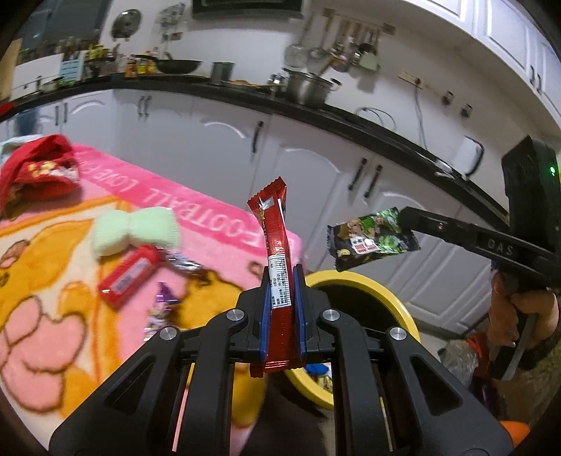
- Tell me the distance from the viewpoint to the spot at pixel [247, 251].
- Somewhere near 31.3 centimetres.
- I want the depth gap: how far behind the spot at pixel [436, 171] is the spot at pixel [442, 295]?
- The spot at pixel [442, 295] sits 20.6 centimetres further back.
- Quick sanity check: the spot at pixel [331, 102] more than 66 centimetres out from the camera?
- yes
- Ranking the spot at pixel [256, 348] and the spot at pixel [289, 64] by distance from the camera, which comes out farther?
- The spot at pixel [289, 64].
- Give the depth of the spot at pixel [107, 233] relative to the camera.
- The camera is 21.2 centimetres from the spot at pixel [107, 233].
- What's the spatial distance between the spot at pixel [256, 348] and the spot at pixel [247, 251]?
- 25.1 centimetres
